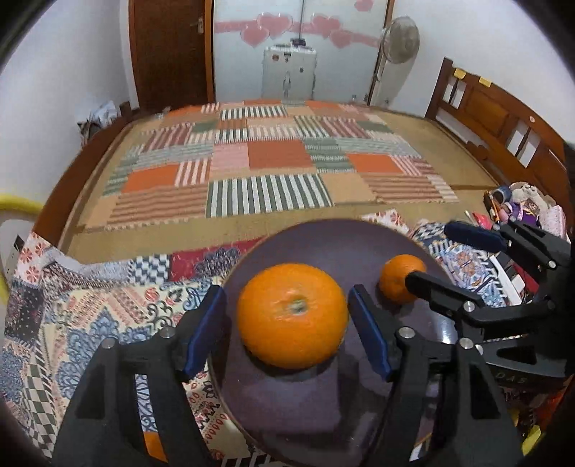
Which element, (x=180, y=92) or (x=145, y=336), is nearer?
(x=145, y=336)

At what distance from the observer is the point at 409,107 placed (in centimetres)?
142.1

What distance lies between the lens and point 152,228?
1.422 ft

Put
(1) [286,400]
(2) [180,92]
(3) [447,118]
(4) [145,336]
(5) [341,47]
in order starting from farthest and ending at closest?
(2) [180,92] > (5) [341,47] > (3) [447,118] > (4) [145,336] > (1) [286,400]

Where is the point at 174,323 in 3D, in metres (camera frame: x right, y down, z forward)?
(-0.089, 0.072, 0.147)

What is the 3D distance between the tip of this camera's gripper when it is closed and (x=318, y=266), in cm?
5.0

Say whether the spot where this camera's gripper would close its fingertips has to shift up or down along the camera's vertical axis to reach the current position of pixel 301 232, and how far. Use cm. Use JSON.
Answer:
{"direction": "up", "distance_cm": 3.4}

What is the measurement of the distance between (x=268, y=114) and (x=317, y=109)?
0.261 metres

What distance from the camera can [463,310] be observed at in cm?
8.3

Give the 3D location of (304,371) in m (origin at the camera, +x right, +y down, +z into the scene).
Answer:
(0.011, 0.092, 0.124)

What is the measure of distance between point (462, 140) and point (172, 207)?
1.580 metres

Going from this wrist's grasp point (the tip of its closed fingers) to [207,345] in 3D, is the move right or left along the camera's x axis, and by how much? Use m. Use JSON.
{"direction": "left", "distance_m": 0.032}

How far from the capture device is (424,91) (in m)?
1.192

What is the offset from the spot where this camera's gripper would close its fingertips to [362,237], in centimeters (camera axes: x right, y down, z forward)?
(6.5, -3.0, 5.5)

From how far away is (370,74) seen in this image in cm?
159.2

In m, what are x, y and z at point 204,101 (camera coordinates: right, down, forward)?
(-0.927, -1.440, 2.008)

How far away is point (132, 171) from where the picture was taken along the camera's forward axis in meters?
0.565

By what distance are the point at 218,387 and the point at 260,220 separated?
386mm

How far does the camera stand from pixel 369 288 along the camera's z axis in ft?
0.539

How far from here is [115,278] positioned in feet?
1.129

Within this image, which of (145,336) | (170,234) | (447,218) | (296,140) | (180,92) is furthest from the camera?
(180,92)

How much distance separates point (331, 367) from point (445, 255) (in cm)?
18.0

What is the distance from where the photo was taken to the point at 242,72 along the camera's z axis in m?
1.463

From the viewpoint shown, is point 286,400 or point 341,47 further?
point 341,47

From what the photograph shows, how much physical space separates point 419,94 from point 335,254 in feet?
6.003

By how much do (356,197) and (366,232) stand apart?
382 millimetres

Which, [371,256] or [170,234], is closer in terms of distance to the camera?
[371,256]
